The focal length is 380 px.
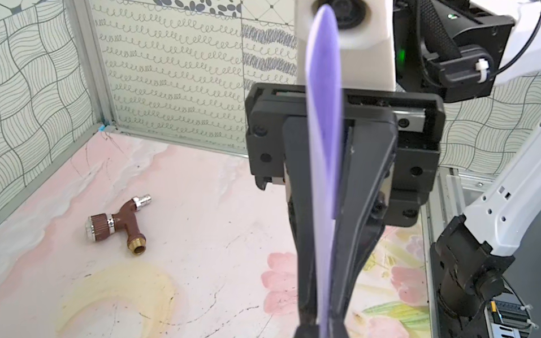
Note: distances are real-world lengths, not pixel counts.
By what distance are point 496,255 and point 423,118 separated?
14.56 inches

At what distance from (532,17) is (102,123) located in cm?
90.5

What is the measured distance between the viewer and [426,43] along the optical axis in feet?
0.803

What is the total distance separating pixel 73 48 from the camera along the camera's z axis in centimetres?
82.8

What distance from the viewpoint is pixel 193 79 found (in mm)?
843

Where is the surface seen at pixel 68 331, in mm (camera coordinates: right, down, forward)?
(-263, 199, 571)

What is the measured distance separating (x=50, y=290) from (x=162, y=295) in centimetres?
15.9

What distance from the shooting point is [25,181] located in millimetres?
788

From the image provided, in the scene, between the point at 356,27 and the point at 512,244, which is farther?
the point at 512,244

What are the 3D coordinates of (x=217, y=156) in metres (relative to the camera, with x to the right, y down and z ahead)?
(-0.107, -0.029, 0.833)

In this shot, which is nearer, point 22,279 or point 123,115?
point 22,279

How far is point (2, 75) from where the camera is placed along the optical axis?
69.3 cm

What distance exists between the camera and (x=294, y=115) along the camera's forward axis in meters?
0.184

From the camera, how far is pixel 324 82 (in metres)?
0.096

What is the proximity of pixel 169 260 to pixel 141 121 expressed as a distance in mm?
422

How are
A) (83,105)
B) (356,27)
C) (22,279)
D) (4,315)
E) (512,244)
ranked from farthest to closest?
(83,105)
(22,279)
(4,315)
(512,244)
(356,27)

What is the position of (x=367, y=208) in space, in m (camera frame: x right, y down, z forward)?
(0.040, 0.015, 0.155)

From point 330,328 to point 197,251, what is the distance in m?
0.588

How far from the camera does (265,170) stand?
0.217 m

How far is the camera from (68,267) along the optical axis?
0.643 metres

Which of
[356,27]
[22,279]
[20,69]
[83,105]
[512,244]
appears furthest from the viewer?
[83,105]

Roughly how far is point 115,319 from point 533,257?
0.674 m

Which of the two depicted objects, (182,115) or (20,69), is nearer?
(20,69)
